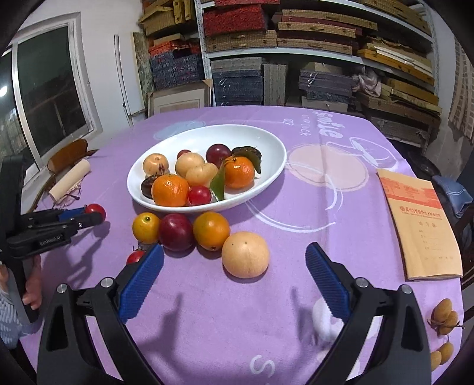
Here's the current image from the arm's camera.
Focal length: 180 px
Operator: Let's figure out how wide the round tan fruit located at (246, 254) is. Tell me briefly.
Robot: The round tan fruit located at (246, 254): about 1.7 in.
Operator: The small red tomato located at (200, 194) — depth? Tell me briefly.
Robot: 8.3 in from the camera.
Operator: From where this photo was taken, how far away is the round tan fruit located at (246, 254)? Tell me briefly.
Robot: Depth: 5.8 in.
